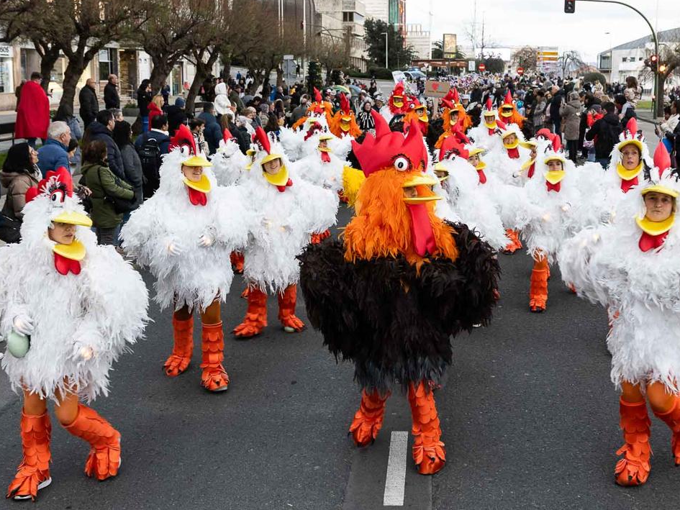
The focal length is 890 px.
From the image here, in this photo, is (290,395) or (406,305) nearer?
(406,305)

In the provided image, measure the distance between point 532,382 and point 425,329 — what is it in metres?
2.25

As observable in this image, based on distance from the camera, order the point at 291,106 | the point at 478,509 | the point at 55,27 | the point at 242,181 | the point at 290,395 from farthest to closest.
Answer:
the point at 291,106, the point at 55,27, the point at 242,181, the point at 290,395, the point at 478,509

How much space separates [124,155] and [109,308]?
22.4 feet

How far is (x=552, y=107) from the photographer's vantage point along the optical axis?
962 inches

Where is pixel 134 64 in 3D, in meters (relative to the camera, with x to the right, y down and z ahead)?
(-12.29, -11.39, 52.98)

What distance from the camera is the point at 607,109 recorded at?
18.2 meters

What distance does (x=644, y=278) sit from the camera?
486 centimetres

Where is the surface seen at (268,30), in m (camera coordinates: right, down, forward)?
(-3.15, -9.82, 39.02)

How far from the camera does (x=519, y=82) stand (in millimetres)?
57618

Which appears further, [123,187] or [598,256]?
[123,187]

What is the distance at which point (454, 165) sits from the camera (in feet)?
30.0

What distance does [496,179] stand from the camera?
10169 mm

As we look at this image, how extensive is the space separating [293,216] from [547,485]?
372 cm

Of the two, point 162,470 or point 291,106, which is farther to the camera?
point 291,106

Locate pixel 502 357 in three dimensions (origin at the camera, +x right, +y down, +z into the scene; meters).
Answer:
(1.40, 0.88, 7.70)

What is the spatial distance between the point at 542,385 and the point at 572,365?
2.17ft

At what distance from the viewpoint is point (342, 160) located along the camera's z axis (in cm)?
1362

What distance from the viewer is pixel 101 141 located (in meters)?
9.68

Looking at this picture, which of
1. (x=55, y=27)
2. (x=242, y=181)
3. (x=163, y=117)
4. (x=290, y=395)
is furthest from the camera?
(x=55, y=27)

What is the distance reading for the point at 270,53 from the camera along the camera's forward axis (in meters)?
42.1

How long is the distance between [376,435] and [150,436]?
5.06 feet

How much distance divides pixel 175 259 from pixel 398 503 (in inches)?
104
